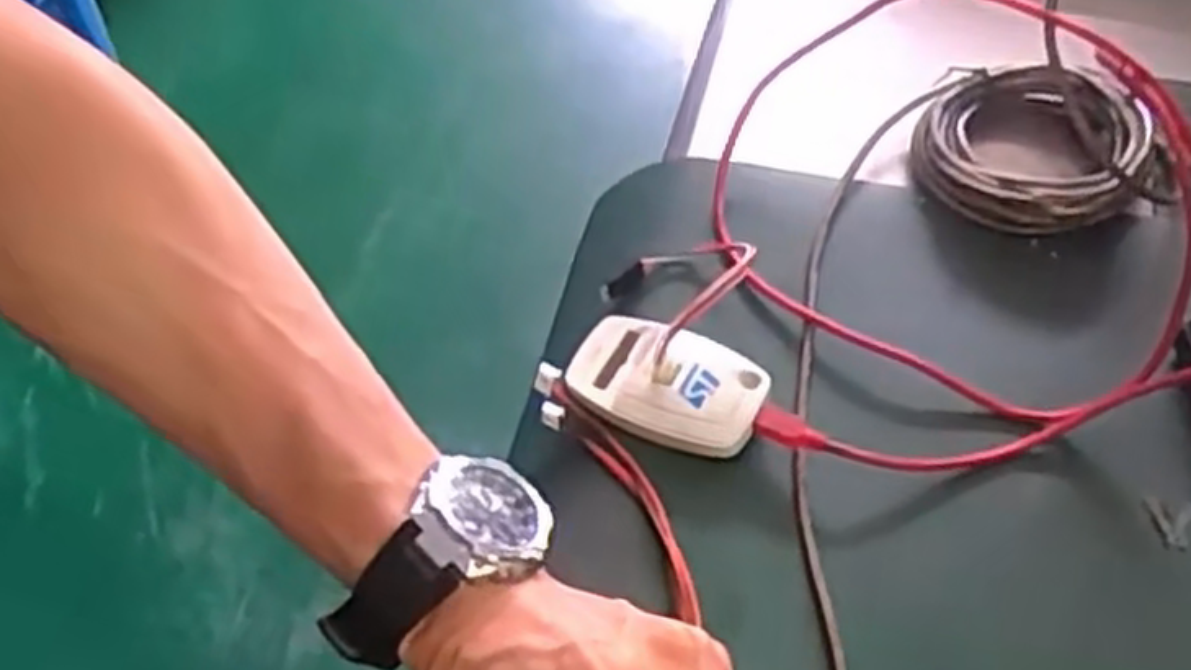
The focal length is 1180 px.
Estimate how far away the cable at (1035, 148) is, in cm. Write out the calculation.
Opposite edges: (907, 162), (1164, 144)
Actual size ≈ 11.7 cm
Size in pixels = sqrt((1164 - 907)^2 + (162 - 144)^2) = 258 px
Distance from the camera = focal length * actual size / size in pixels = 1180 * 11.7 / 258 = 53.5 cm
